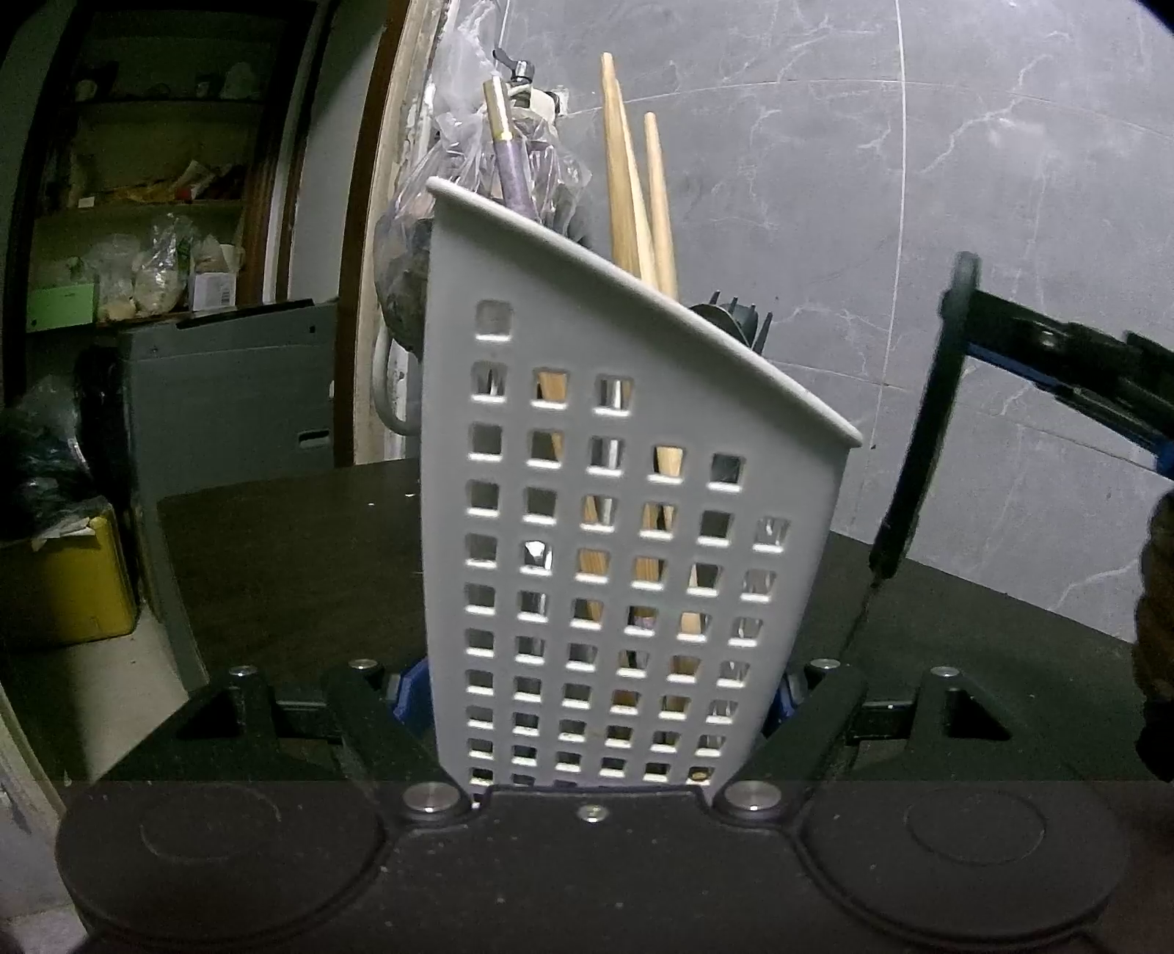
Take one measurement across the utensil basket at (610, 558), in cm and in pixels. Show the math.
Actual size: about 7.2 cm
Edge pixels: (421, 487), (839, 492)
Size in the image = sqrt((839 - 421)^2 + (492 - 487)^2) = 418 px
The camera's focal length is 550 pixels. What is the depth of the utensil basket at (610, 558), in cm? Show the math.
Distance = focal length * actual size / size in the image = 550 * 7.2 / 418 = 9.5 cm
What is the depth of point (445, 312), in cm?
8.2
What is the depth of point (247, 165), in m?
1.320
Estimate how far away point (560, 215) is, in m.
0.497
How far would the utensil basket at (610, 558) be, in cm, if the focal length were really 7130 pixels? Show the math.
Distance = focal length * actual size / size in the image = 7130 * 7.2 / 418 = 122.8 cm
